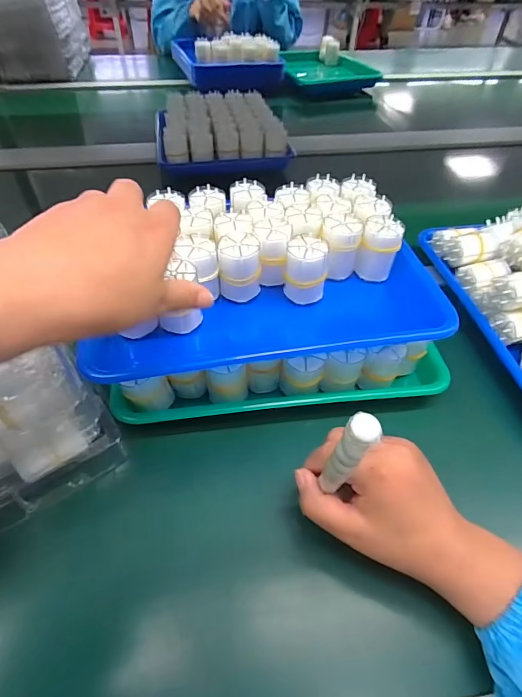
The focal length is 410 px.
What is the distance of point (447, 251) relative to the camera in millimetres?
541

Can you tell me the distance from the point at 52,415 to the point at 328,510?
0.784ft

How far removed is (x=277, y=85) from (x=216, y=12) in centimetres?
25.1

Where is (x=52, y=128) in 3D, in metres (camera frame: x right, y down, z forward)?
(-0.623, -0.657, 1.239)

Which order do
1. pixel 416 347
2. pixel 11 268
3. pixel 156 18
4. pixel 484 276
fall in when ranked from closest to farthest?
pixel 11 268
pixel 416 347
pixel 484 276
pixel 156 18

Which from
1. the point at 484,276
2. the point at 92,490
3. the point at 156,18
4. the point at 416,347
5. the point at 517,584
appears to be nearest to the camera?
the point at 517,584

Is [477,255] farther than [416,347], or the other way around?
[477,255]

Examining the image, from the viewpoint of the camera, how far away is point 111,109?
1559 mm

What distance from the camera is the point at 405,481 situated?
0.888 feet

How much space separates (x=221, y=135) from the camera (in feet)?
2.41

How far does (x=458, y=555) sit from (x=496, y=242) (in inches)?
16.43

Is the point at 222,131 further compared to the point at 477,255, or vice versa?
the point at 222,131

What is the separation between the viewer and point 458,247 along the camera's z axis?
1.706 feet

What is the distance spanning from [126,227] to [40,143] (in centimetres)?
130.3

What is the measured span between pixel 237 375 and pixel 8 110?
1237mm

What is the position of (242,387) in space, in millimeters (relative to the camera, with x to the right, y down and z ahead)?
(-18, 39, 408)

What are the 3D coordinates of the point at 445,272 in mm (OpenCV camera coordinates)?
(237, -98, 531)

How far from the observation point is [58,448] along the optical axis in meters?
0.35

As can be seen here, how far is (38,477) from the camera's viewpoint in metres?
0.34

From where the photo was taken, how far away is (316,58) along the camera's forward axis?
1357 mm

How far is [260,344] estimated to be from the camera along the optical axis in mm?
466

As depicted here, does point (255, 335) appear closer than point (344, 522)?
No

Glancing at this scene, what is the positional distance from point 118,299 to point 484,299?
1.417ft
